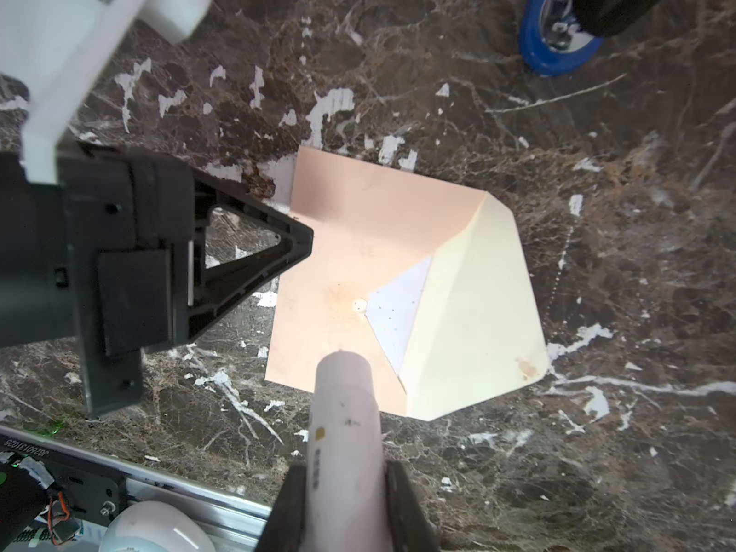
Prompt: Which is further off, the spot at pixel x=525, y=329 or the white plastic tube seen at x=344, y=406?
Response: The more distant is the spot at pixel x=525, y=329.

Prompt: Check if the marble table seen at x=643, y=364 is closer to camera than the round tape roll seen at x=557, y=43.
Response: No.

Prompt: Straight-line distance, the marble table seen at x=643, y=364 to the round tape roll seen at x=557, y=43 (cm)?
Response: About 18.8 cm, straight-line.

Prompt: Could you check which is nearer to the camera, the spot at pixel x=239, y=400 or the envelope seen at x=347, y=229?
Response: The envelope seen at x=347, y=229 is closer.

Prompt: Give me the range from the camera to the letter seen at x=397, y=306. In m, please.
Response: I'd estimate 0.208 m.

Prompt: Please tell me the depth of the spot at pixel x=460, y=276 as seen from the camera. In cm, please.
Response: I'd estimate 19.9 cm.

